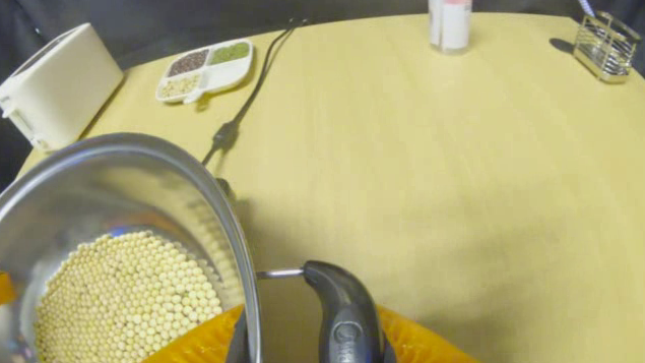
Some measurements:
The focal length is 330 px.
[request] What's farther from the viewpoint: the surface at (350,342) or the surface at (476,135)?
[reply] the surface at (476,135)
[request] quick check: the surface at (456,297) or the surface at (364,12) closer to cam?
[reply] the surface at (456,297)
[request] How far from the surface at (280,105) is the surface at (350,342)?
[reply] around 36.5 centimeters
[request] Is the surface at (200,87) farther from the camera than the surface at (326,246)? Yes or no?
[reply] yes
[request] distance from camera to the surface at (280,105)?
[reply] around 41.0 centimeters
